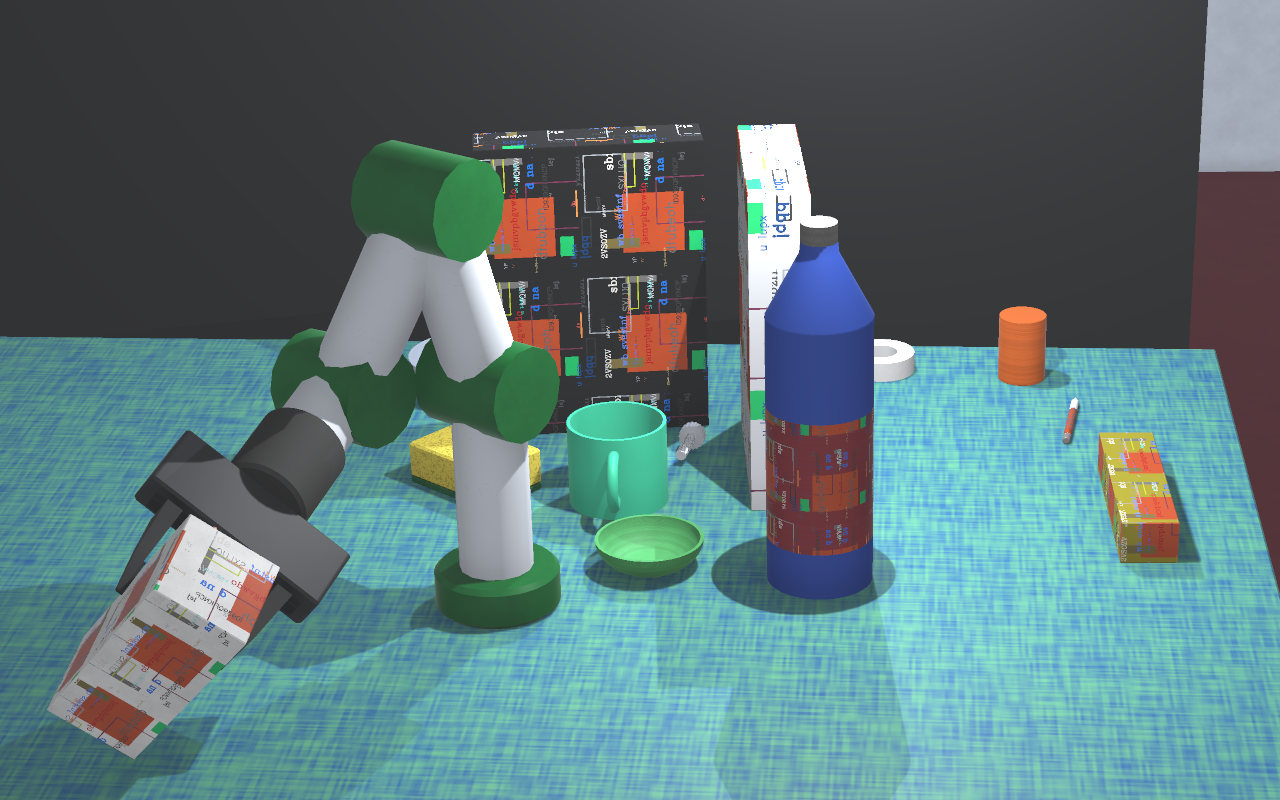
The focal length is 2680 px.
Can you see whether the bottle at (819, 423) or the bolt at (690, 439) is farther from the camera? the bolt
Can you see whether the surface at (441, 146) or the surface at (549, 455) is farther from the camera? the surface at (441, 146)
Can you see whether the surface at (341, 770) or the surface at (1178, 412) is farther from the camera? the surface at (1178, 412)
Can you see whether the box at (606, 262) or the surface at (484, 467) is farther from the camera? the box at (606, 262)
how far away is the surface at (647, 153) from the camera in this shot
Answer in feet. roughly 7.9 feet
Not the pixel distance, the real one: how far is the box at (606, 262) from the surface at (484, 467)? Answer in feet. roughly 1.3 feet
